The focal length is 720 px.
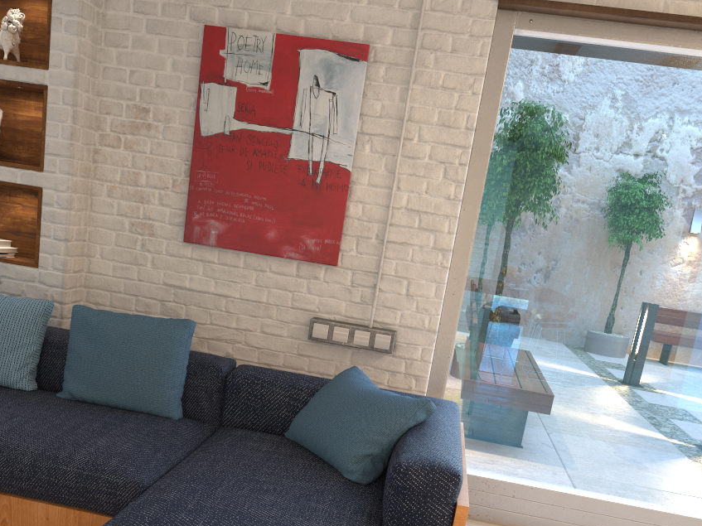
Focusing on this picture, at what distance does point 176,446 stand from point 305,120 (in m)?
1.56

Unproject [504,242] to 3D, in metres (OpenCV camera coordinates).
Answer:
(0.70, -0.09, 3.41)

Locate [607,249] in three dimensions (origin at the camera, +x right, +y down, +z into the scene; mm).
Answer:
(1150, -51, 3353)

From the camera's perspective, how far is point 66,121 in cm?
339

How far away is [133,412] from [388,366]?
119 cm

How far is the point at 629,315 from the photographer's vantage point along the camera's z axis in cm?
335

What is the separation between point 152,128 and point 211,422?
4.63 feet

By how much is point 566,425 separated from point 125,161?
2.44 meters

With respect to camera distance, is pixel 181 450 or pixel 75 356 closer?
pixel 181 450

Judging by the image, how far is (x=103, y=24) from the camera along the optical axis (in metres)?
3.53

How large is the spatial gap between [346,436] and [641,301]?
5.23ft

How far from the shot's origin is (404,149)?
11.0ft

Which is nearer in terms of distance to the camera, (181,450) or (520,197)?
(181,450)

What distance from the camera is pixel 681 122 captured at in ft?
10.8

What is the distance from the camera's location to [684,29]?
324 centimetres

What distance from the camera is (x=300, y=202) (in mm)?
3398

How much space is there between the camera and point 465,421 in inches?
136

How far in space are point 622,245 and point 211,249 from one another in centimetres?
189

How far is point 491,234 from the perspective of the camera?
11.2ft

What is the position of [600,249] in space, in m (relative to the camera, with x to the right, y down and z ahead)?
(1.12, -0.05, 3.36)

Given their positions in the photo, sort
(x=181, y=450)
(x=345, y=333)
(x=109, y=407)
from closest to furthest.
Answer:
(x=181, y=450)
(x=109, y=407)
(x=345, y=333)

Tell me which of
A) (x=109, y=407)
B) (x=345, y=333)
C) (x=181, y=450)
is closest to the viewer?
(x=181, y=450)
